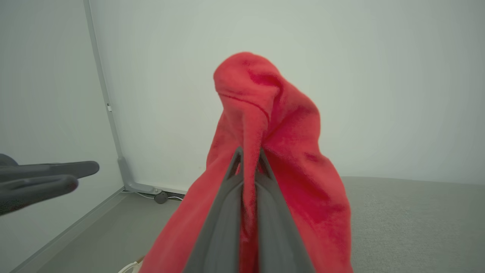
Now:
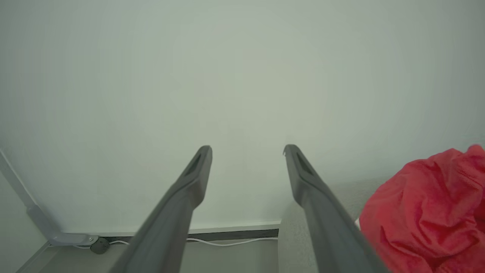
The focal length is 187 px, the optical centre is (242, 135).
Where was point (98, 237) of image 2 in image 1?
[161, 191]
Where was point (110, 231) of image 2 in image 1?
[170, 188]
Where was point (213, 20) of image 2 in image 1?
[287, 52]
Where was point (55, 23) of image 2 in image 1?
[182, 37]
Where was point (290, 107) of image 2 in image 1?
[329, 118]
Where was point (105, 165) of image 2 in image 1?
[185, 137]
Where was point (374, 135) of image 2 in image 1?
[390, 151]
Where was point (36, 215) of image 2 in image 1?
[122, 164]
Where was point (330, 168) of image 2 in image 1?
[351, 171]
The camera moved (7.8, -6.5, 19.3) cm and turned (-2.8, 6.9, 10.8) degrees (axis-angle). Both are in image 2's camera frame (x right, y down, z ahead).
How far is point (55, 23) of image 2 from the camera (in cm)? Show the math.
Match in image 1: (182, 37)
Lens distortion: too large to triangulate
Depth by eye ≈ 39.1 cm
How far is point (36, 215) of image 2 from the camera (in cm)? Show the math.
Match in image 1: (122, 164)
Lens distortion: too large to triangulate
Depth by eye ≈ 58.4 cm
